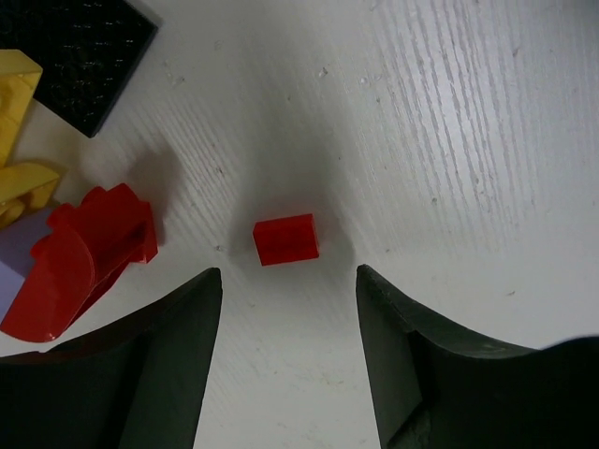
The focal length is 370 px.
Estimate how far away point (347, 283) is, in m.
0.16
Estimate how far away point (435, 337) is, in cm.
7.8
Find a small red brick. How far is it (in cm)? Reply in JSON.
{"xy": [285, 239], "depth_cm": 14.7}
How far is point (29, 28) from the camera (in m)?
0.12
